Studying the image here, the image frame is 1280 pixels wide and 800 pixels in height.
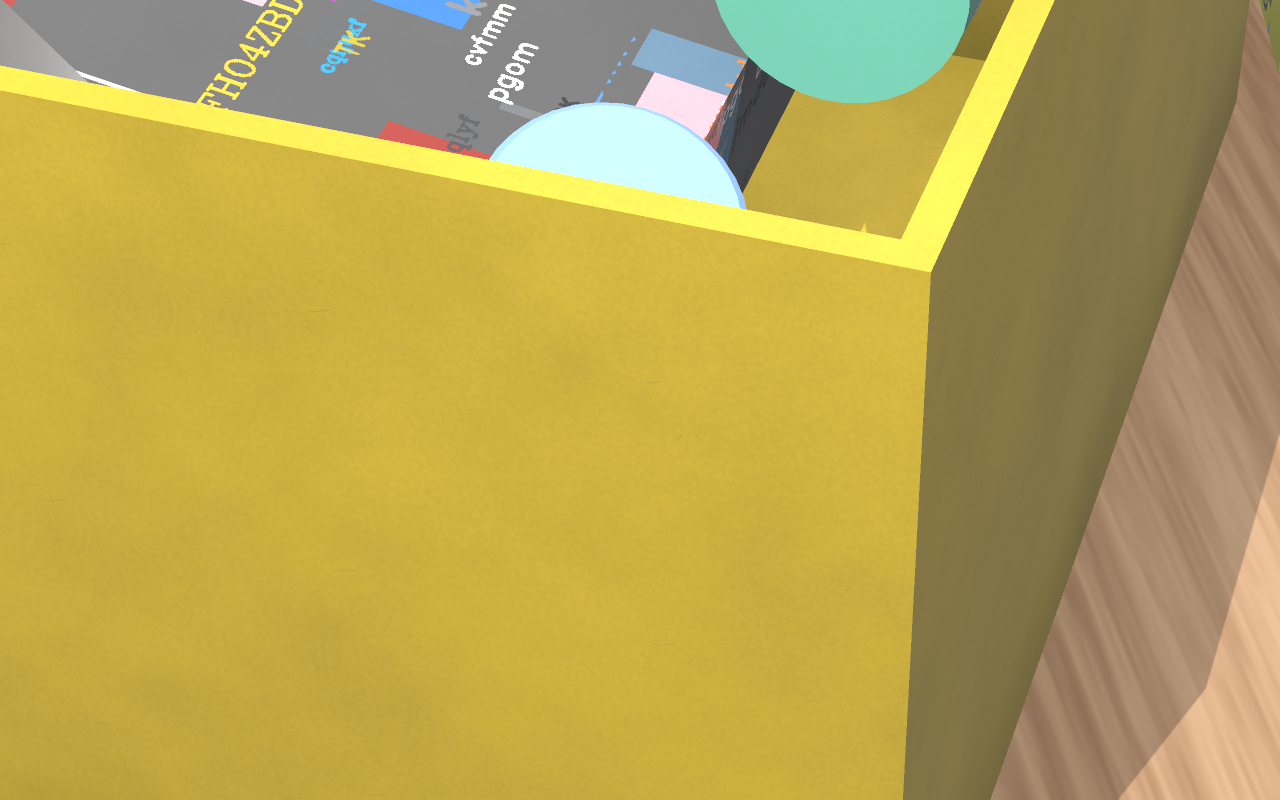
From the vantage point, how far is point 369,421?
42.6 centimetres

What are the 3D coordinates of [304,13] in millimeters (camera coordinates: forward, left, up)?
(560, 64, 73)

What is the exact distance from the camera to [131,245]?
42.0 centimetres

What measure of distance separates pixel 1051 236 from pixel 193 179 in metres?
0.139

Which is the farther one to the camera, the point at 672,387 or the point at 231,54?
the point at 231,54

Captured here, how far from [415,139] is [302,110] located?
22mm

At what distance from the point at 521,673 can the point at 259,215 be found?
0.283ft

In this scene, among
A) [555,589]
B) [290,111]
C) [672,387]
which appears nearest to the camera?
[672,387]

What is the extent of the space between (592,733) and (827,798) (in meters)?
0.038

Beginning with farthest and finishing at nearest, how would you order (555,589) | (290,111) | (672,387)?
(290,111) > (555,589) > (672,387)

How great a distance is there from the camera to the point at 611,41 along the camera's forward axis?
22.24 inches

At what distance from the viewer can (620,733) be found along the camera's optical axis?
450mm

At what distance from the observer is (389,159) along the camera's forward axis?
15.55 inches

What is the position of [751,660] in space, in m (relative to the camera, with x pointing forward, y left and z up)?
(0.430, -0.016, -0.038)

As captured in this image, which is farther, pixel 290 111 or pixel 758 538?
pixel 290 111

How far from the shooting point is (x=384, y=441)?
427 millimetres

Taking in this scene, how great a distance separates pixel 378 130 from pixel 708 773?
0.152 meters

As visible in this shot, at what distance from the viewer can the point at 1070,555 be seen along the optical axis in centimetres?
57.1

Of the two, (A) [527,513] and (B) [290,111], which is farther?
(B) [290,111]

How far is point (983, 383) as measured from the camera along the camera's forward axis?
43.0cm

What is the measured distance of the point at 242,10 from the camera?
558 mm

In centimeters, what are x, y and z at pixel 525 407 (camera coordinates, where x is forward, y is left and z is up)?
(41.3, 1.6, -0.1)

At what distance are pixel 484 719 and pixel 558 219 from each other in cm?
10.2
